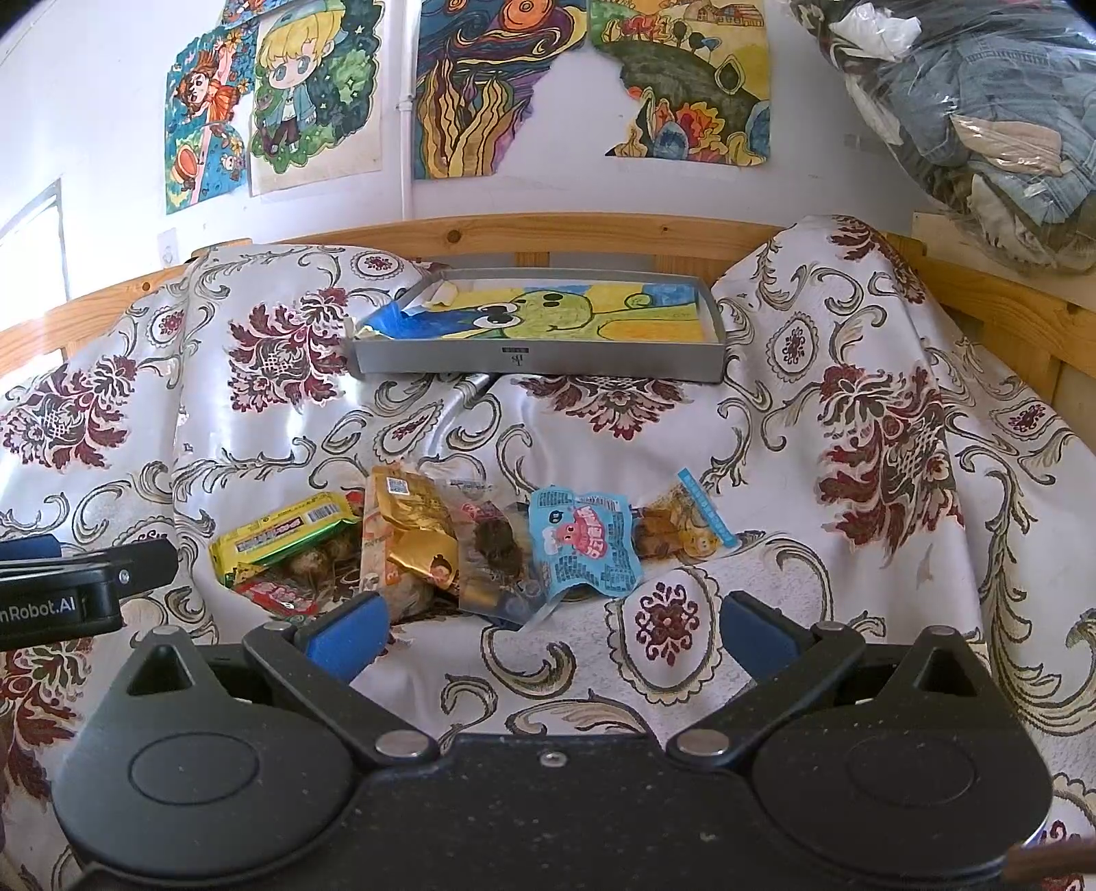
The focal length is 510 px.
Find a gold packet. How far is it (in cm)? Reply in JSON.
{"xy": [424, 539], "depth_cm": 27.5}
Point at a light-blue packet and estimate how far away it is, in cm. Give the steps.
Pixel: (580, 536)
Edge pixels: (532, 542), (631, 542)
Apparent span = 631 - 532 = 99 px
Physical span ≈ 6.1 cm
Depth = focal length × physical span / apparent span = 510 × 6.1 / 99 = 31.4 cm
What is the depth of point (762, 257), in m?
0.525
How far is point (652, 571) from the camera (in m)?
0.298
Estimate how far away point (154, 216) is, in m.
0.712
